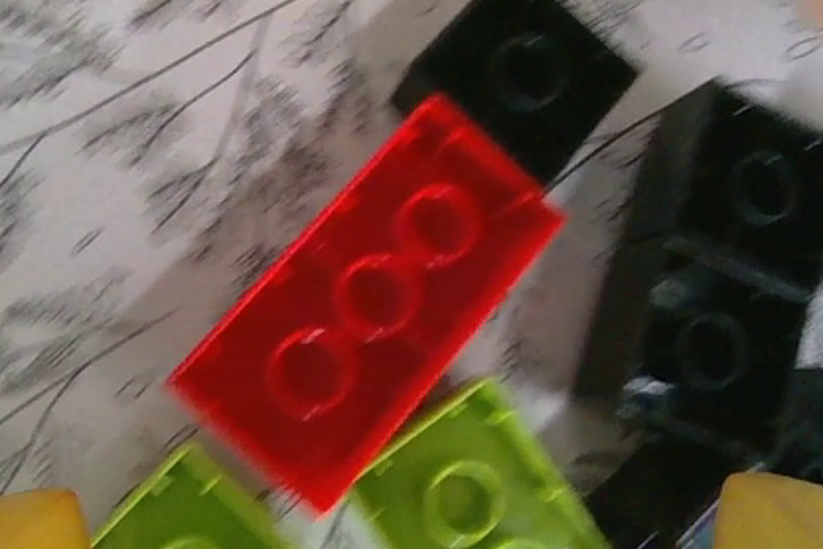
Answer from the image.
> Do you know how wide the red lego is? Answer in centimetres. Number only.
3.1
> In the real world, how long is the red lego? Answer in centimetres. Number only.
6.4
